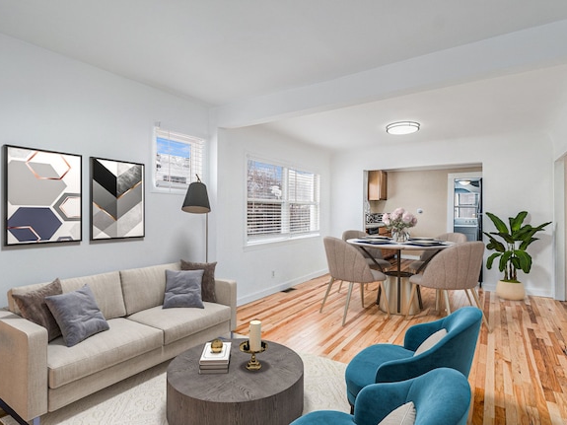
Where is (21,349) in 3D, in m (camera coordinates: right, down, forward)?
(-1.51, 0.79, 2.01)

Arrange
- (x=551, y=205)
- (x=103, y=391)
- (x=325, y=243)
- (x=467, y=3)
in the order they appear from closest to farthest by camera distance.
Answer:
(x=467, y=3), (x=103, y=391), (x=325, y=243), (x=551, y=205)

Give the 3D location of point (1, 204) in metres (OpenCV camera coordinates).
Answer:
(-2.06, -0.06, 2.54)

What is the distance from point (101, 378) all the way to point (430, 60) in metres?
3.37

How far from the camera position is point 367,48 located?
2708 mm

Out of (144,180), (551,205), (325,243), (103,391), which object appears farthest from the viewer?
(551,205)

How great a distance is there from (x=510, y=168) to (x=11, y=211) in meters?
6.32

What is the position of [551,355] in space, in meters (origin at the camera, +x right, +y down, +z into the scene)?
(2.42, 1.29, 3.09)

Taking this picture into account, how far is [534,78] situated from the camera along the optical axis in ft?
10.5

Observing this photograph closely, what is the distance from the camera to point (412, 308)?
428cm

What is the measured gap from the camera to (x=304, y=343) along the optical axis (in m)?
3.37

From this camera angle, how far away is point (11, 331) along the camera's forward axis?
82.6 inches

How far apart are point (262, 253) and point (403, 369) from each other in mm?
3520

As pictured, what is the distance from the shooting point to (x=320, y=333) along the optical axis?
11.9 feet

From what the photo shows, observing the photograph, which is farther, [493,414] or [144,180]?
[144,180]

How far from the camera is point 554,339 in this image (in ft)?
11.4

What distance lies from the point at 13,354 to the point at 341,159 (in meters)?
6.01

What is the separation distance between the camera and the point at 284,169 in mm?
5707

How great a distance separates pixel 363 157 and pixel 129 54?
485cm

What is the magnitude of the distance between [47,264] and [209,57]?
214 centimetres

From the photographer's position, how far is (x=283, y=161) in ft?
18.4

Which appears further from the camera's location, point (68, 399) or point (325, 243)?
point (325, 243)

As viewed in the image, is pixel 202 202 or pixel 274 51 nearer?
pixel 274 51
